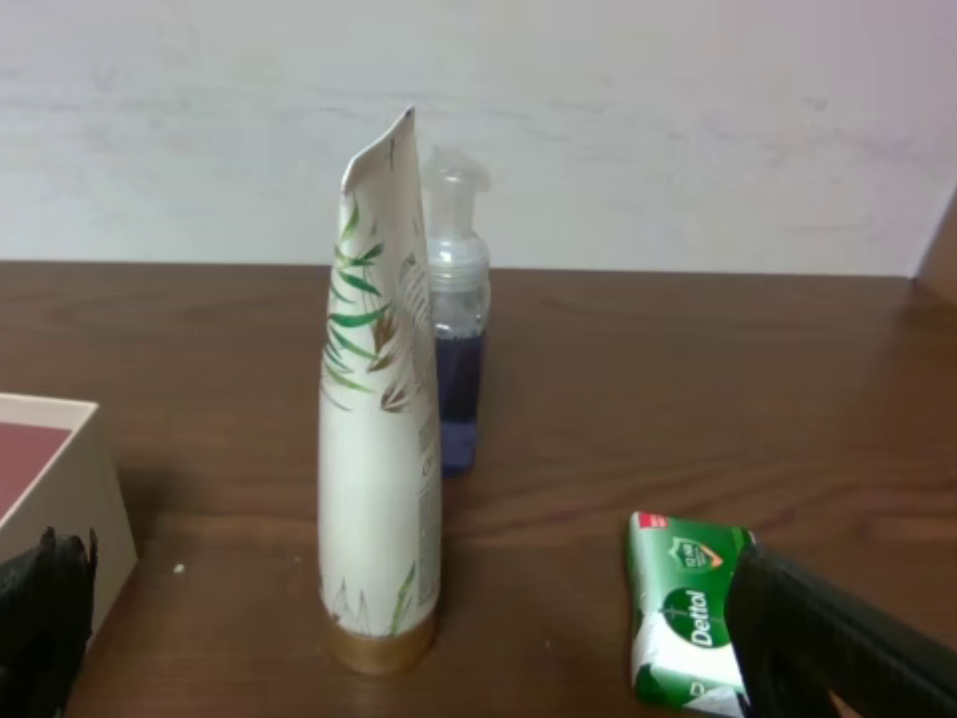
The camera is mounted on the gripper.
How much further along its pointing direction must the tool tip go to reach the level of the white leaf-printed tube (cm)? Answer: 10.4 cm
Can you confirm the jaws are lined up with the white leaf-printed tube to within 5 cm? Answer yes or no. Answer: Yes
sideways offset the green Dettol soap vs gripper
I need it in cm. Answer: Right by 12.3 cm
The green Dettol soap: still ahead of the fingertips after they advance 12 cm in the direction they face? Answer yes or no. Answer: Yes
